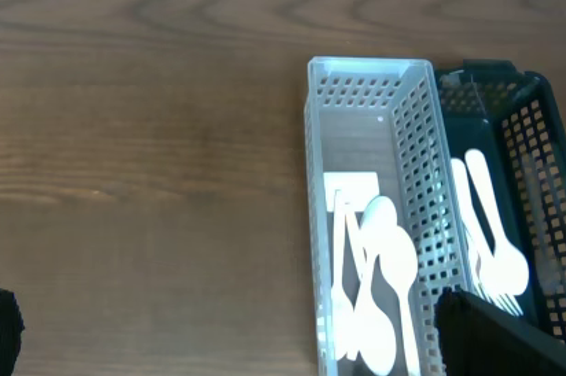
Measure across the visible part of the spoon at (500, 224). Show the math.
True size ≈ 15.4 cm
Opposite edges: (480, 151), (519, 294)
Size in the image = √((519 − 480)² + (294 − 151)²) = 148 px
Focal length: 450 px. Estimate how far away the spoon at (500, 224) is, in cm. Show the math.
Distance = focal length × true size / size in the image = 450 × 15.4 / 148 = 46.8 cm
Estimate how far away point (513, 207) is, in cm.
48.0
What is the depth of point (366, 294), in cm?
43.8
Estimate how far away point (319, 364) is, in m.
0.43
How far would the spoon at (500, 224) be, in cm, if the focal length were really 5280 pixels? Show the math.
Distance = focal length × true size / size in the image = 5280 × 15.4 / 148 = 549.4 cm
